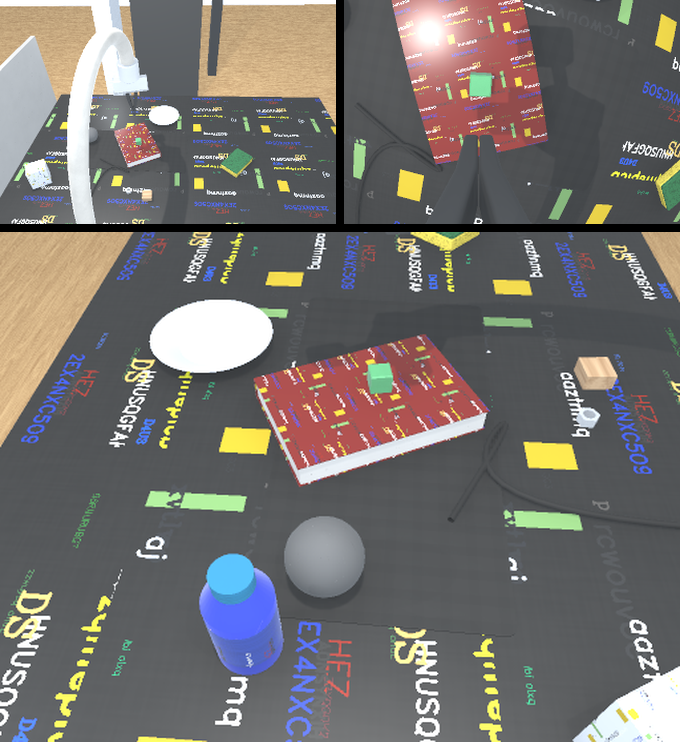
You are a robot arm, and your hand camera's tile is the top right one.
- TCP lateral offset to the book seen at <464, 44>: left 1.6 cm
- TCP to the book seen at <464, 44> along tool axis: 17.1 cm
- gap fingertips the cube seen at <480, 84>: 14.5 cm
